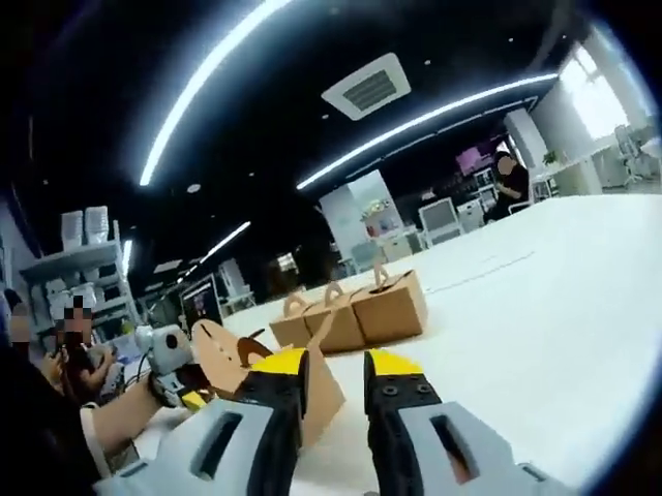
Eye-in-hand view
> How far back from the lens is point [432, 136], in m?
Point [432, 136] sits about 4.051 m away.
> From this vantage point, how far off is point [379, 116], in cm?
About 275.7 cm.
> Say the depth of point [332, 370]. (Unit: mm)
Approximately 299 mm.
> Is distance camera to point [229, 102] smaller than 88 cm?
No
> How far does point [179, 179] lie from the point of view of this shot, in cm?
The depth is 233.5 cm.
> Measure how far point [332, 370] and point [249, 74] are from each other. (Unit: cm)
Roughly 215.6 cm in a straight line.
